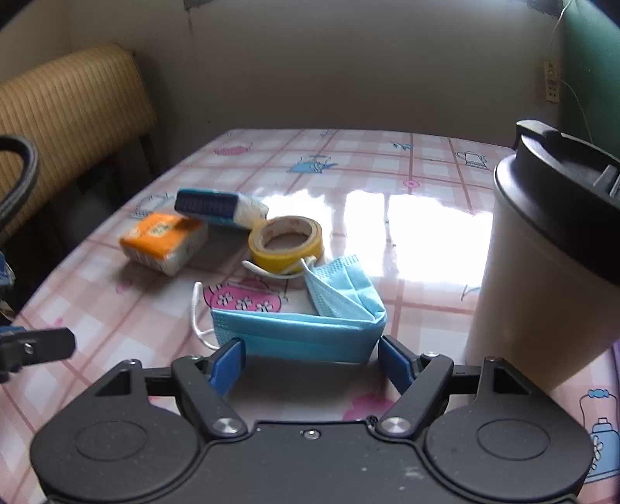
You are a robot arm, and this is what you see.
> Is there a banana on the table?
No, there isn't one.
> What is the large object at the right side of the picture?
It is a pale cup or tumbler with a black lid.
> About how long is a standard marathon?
About 42 kilometres, or 26 miles.
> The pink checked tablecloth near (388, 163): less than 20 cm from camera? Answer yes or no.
No
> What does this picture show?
A gripper is reaching over a table with a pink checked cover, where a few small household items and a lidded cup are sitting.
